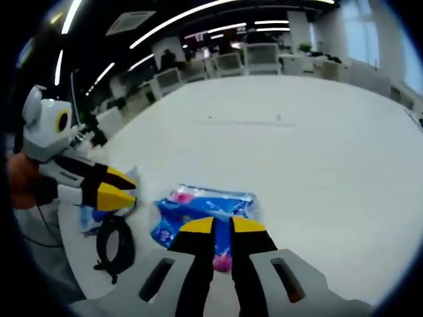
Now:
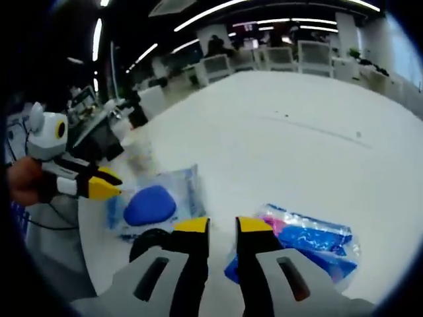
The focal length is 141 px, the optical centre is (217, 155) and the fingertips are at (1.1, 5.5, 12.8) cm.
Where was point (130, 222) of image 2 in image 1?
[96, 218]
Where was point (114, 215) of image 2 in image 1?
[85, 216]
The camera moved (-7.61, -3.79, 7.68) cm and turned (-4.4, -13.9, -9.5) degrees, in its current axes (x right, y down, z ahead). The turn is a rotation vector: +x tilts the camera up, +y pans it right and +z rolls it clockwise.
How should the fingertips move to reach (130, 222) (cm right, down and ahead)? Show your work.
Same point in image 1: (96, 218)
Lens distortion: large, but it mostly cancels out here
Corrected for the turn = (96, 218) rotated by (4.4, 13.9, 9.5) degrees = (142, 182)
Disparity in y = 182 − 222 = -40 px
Pixels from centre = 182 − 155 = 27 px
Depth = (focal length × move down − pixels from centre × move ahead) / disparity = (141 × (-3.79) − 27 × 7.68) / (-40) = (-534.39 − 207.36) / (-40) = -741.75 / (-40) = 18.5 cm
Right of the camera ≈ -14.8 cm
Down from the camera ≈ 11.4 cm
From the fingertips = (right, down, depth) − fingertips = (-14.8, 11.4, 18.5) − (1.1, 5.5, 12.8) = (-15.9, 5.9, 5.7) cm
Would closing now pinch that exact spot? no
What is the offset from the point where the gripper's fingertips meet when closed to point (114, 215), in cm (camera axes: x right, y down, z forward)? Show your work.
Same point in image 1: (85, 216)
Lens distortion: large, but it mostly cancels out here
Corrected for the turn = (85, 216) rotated by (4.4, 13.9, 9.5) degrees = (135, 179)
Disparity in y = 179 − 215 = -36 px
Pixels from centre = 179 − 155 = 24 px
Depth = (focal length × move down − pixels from centre × move ahead) / disparity = (141 × (-3.79) − 24 × 7.68) / (-36) = (-534.39 − 184.32) / (-36) = -718.71 / (-36) = 20.0 cm
Right of the camera ≈ -20.0 cm
Down from the camera ≈ 11.8 cm
From the fingertips = (right, down, depth) − fingertips = (-20.0, 11.8, 20.0) − (1.1, 5.5, 12.8) = (-21.1, 6.3, 7.2) cm
Would closing now pinch that exact spot? no
